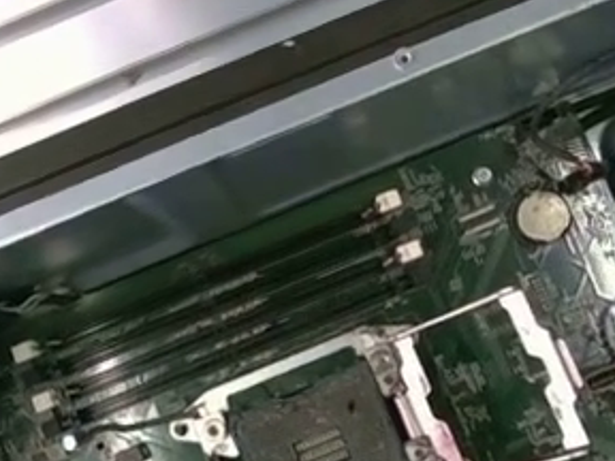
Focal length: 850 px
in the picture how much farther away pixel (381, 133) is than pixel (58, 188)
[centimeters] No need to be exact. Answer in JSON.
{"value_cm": 10}
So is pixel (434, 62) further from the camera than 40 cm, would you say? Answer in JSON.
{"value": false}
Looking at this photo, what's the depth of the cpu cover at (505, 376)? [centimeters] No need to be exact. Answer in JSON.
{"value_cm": 32}
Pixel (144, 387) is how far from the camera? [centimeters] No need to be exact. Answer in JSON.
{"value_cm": 32}
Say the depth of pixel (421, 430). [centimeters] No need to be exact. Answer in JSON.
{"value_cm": 31}
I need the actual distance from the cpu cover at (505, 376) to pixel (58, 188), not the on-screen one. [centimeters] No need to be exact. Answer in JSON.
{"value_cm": 20}
